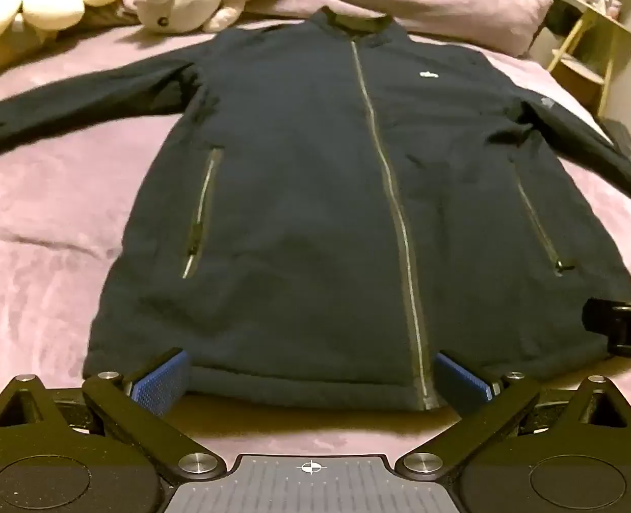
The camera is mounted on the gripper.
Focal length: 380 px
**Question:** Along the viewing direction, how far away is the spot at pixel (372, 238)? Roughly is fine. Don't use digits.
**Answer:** Three hundred twenty-nine millimetres.

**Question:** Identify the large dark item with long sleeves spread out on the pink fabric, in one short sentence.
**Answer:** It is a dark jacket with a front zipper.

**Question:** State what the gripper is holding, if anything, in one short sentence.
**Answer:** The gripper is not holding anything; its jaws are open.

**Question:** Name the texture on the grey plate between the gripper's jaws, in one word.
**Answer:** Ribbed

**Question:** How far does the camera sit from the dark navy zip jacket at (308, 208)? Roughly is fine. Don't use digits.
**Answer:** Three hundred thirty-five millimetres.

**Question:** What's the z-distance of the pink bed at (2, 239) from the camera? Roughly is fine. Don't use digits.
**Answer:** Three hundred millimetres.

